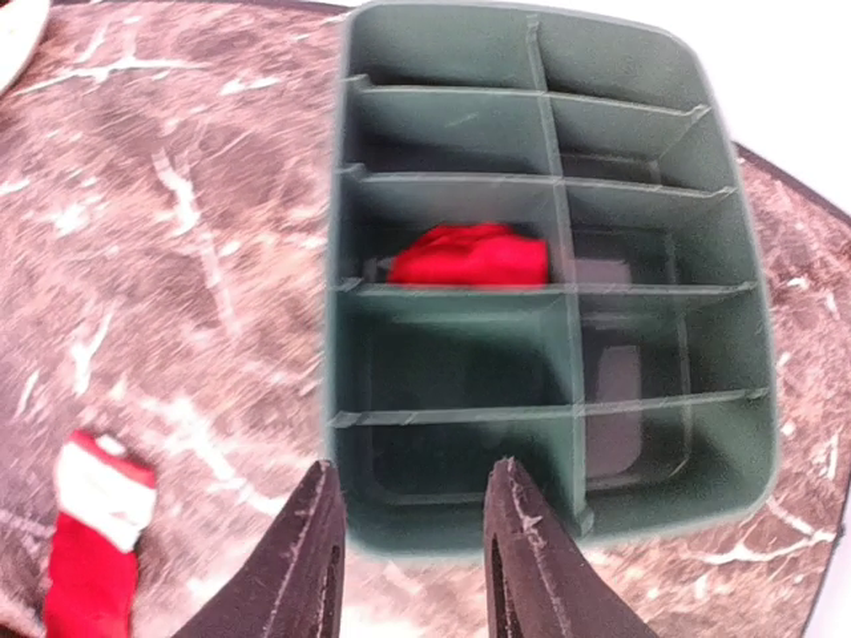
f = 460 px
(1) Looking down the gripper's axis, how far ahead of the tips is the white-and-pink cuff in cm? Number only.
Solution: 8.7
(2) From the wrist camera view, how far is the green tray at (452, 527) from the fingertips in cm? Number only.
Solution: 15.2
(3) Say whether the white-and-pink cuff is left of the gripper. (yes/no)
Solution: yes
